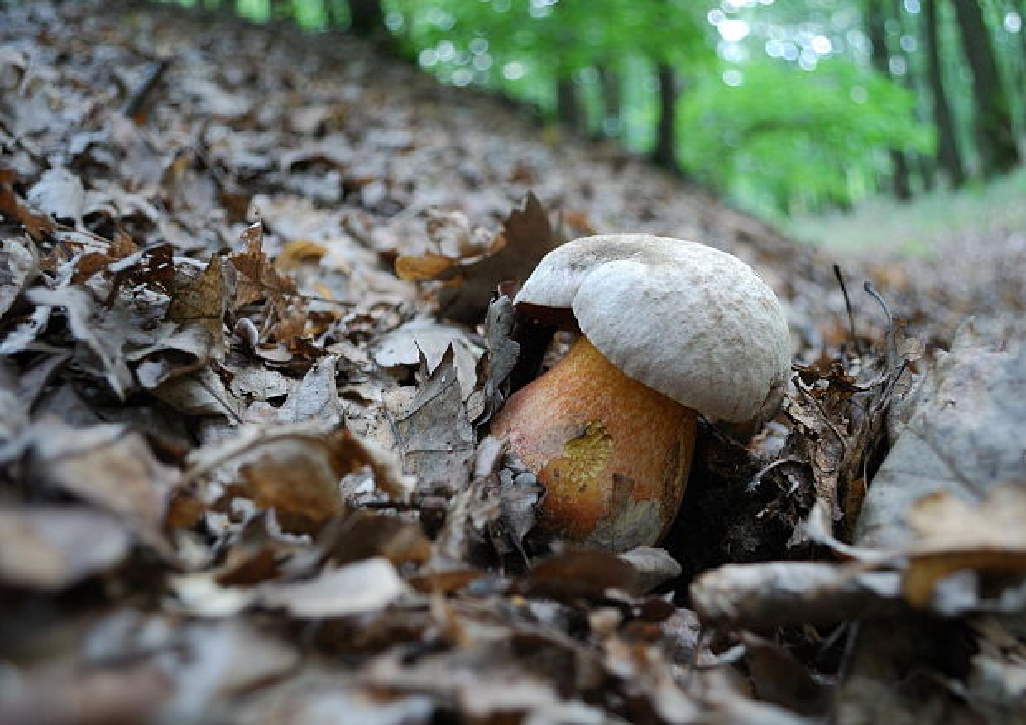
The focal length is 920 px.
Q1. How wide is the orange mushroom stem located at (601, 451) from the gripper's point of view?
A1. 6.0 cm.

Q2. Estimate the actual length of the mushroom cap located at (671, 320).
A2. 8.8 cm.

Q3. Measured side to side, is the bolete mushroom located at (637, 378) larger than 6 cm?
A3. Yes.

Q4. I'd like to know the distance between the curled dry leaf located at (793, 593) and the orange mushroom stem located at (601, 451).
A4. 9.7 cm.

